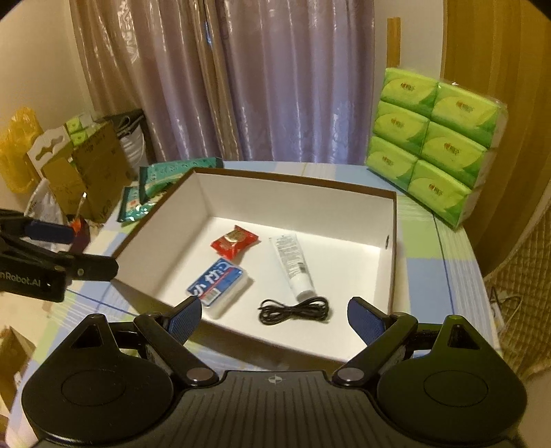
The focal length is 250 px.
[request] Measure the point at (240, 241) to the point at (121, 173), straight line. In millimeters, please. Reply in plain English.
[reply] The straight-line distance between the point at (240, 241) and the point at (121, 173) is 1191 millimeters.
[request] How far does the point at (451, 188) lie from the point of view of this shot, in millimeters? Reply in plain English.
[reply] Measured from the camera, the point at (451, 188) is 388 millimeters away.
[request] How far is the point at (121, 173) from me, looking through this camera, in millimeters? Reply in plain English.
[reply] As far as I can tell, the point at (121, 173) is 1221 millimeters from the camera.
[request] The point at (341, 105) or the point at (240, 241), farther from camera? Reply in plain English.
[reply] Out of the point at (341, 105) and the point at (240, 241), the one further from the camera is the point at (341, 105).
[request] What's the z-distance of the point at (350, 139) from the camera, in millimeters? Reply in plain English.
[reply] The photo places the point at (350, 139) at a depth of 1359 millimeters.
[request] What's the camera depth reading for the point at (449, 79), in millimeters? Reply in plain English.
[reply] The z-distance from the camera to the point at (449, 79) is 383 millimeters.
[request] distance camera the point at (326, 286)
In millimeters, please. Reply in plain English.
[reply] From the viewpoint of this photo, the point at (326, 286) is 375 millimeters away.
